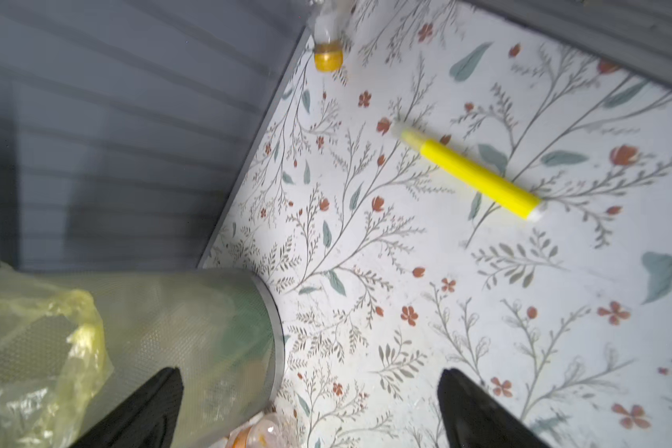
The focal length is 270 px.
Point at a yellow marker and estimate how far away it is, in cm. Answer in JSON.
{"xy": [523, 203], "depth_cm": 18.1}
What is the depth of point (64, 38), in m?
0.273
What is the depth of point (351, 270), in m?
0.297
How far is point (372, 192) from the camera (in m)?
0.279
